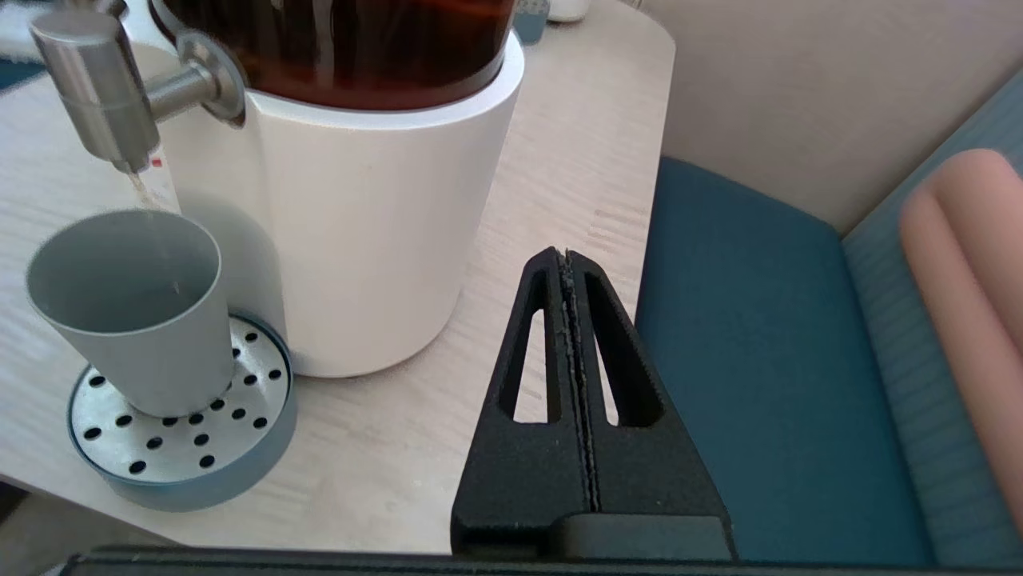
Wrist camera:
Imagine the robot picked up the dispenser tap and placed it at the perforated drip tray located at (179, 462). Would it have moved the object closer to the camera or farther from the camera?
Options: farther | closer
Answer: farther
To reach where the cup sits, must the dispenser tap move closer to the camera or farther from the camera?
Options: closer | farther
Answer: farther
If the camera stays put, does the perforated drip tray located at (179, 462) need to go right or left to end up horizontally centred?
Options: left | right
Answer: right
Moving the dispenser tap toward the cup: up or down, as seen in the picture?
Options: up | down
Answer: down
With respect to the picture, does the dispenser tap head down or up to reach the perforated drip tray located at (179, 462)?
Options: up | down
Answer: down
